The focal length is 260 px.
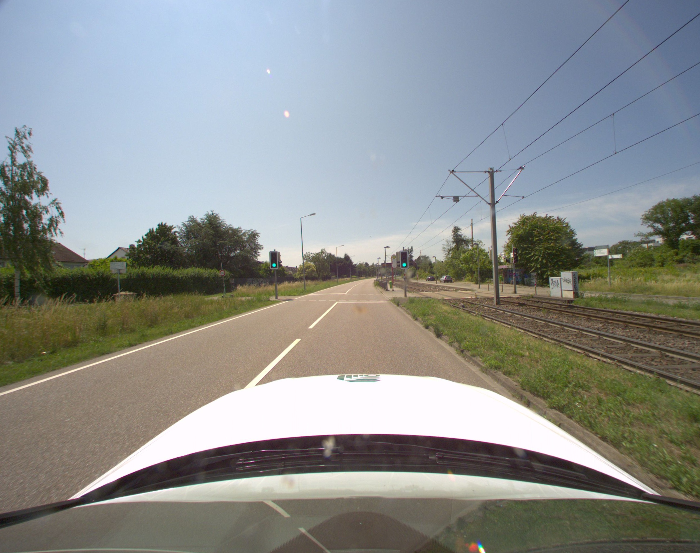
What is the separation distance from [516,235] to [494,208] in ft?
61.5

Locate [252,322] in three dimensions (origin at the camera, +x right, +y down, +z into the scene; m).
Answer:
(-3.63, 1.66, 9.28)

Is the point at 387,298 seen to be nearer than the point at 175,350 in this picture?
No

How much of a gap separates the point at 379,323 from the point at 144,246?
40.6m

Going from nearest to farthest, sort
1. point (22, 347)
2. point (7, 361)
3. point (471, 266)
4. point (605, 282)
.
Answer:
point (7, 361), point (22, 347), point (605, 282), point (471, 266)

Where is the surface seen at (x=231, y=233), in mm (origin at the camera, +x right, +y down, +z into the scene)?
(-19554, -6480, 41328)

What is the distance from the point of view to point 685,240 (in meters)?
46.3

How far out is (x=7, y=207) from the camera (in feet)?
53.2

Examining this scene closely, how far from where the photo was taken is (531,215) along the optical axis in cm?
3009

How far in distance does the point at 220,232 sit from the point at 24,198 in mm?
23276

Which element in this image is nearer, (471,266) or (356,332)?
(356,332)

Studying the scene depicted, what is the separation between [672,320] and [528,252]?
2292 centimetres

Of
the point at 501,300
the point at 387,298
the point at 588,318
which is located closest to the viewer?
the point at 588,318

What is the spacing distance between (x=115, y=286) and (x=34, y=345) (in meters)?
23.6

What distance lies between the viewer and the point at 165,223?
38.4 metres

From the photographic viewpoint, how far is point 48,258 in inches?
660

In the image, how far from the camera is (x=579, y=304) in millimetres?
12637

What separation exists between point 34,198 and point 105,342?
64.5ft

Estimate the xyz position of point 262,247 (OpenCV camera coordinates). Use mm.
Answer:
(-15732, -4582, 44571)

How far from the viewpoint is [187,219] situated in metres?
39.3

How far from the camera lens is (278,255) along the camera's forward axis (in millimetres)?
19952

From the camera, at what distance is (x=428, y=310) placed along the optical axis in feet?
32.3

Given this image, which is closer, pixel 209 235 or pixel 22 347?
pixel 22 347
